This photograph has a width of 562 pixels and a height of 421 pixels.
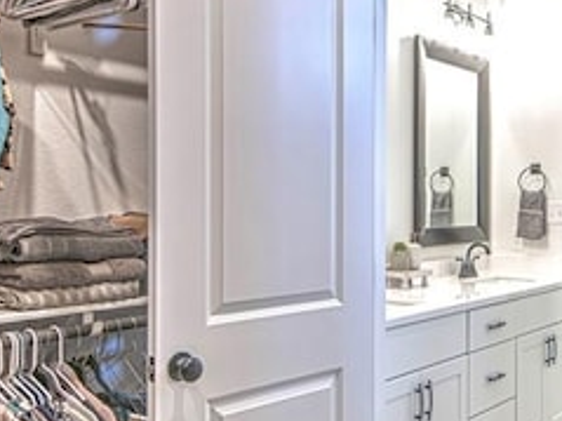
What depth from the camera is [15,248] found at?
1.76 meters

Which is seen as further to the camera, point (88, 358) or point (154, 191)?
point (88, 358)

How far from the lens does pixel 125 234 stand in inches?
77.2

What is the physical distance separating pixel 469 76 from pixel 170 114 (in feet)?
8.59

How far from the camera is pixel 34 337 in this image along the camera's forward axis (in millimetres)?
1853

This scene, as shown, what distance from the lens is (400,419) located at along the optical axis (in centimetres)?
269

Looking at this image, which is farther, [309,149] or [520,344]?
[520,344]

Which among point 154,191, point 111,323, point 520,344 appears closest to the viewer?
point 154,191

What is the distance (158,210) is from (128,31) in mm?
800

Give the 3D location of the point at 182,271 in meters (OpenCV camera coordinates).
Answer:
(-0.22, 0.14, 1.74)

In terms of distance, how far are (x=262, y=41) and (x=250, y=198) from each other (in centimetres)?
40

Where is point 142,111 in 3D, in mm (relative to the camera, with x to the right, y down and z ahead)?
(-409, -297, 2325)

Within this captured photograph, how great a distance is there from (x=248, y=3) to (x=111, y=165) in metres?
0.68

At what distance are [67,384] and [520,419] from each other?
2.36m

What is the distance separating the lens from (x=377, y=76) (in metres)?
2.24

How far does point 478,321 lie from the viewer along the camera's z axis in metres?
3.10

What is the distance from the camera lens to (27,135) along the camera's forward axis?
2.07 meters

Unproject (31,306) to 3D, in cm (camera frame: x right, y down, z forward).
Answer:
(-54, 21, 172)

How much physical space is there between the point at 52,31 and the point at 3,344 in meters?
0.84

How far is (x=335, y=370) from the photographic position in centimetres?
210

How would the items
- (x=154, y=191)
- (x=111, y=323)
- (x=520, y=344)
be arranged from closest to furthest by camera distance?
(x=154, y=191) < (x=111, y=323) < (x=520, y=344)

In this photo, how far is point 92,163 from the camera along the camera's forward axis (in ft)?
7.26
